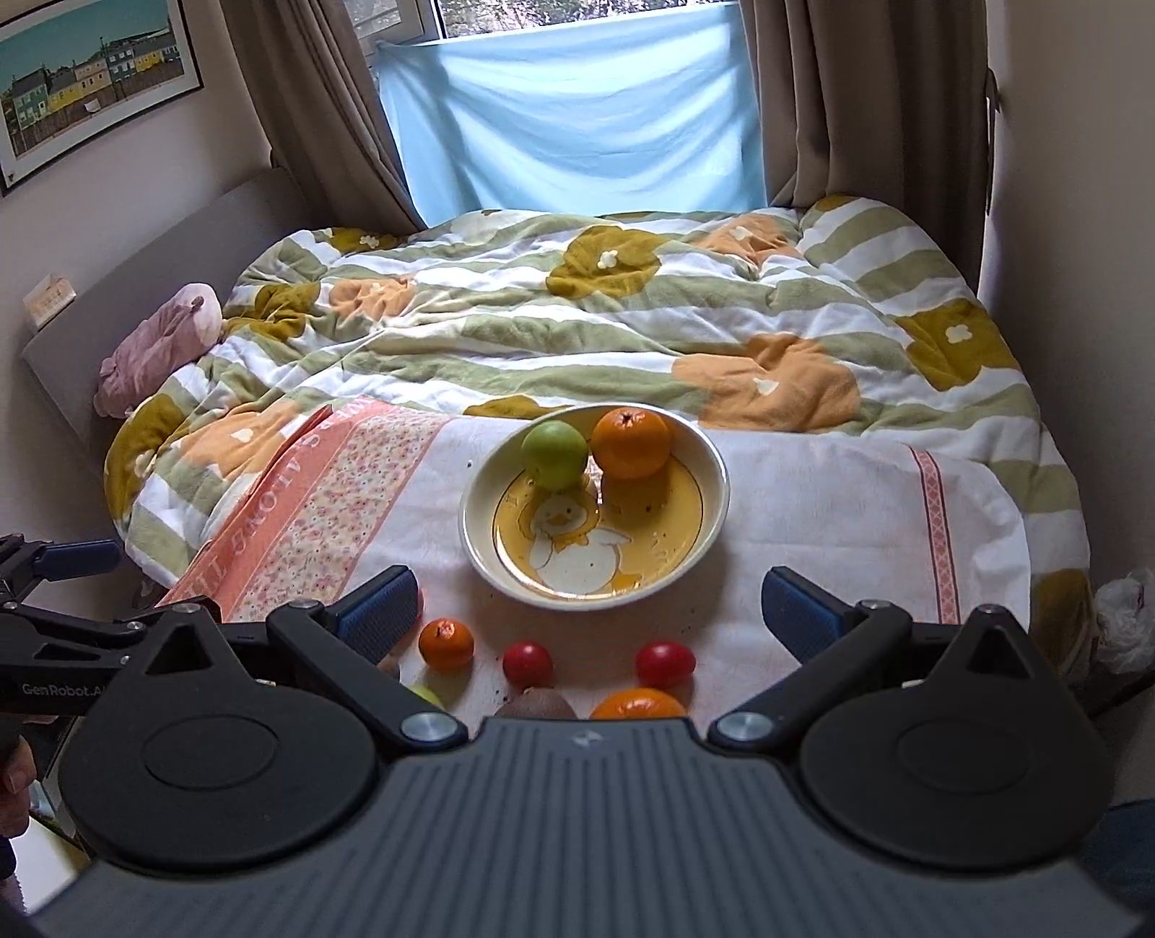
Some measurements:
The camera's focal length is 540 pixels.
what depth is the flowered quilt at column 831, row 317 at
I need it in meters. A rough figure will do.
0.80 meters
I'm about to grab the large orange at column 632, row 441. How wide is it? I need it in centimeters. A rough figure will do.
6 centimeters
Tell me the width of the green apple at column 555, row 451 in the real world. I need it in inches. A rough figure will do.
2 inches
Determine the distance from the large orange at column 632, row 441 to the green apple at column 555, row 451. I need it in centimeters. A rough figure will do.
6 centimeters
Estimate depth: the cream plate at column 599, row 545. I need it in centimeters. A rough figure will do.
39 centimeters
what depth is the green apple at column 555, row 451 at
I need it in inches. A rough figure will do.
16 inches
